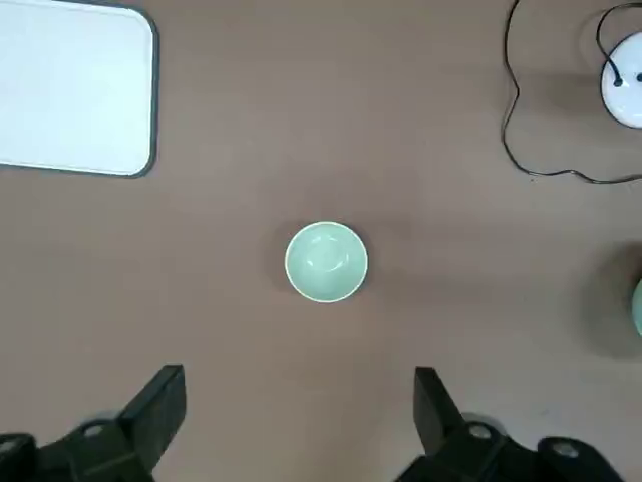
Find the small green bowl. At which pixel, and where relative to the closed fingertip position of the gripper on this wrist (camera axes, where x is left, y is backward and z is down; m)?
[327,263], offset (-0.016, -0.450, -0.024)

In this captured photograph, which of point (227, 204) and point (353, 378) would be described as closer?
point (227, 204)

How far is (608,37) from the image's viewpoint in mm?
566

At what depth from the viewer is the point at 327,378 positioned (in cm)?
64.9

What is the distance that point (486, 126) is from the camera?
1.928ft

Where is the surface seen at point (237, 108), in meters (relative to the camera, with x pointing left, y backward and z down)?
(0.129, -0.586, -0.208)

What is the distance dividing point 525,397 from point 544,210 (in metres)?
0.314

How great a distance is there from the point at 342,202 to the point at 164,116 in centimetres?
30.1

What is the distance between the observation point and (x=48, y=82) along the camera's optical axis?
1.893 feet

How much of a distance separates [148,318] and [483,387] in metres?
0.566

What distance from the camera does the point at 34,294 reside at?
2.069ft

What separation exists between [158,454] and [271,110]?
1.777 feet

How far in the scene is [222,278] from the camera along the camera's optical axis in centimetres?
62.6

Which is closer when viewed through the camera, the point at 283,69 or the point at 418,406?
the point at 418,406

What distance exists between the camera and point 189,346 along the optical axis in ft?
2.108

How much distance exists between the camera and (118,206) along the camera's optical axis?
1.998ft

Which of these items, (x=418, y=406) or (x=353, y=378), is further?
(x=353, y=378)

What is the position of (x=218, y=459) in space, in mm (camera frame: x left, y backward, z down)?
(182, -673, 370)
